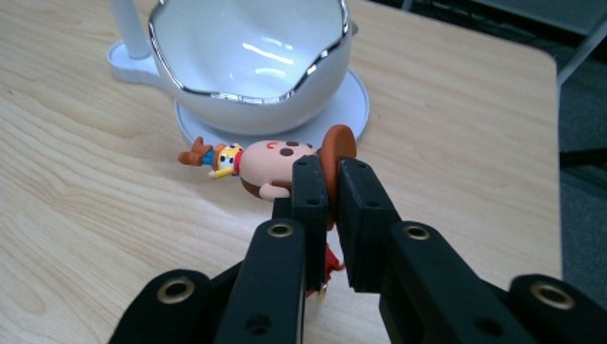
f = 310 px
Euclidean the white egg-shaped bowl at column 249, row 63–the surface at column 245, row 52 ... 12 mm
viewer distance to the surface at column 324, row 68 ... 188 mm
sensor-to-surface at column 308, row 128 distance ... 255 mm
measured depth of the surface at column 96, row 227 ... 207 mm
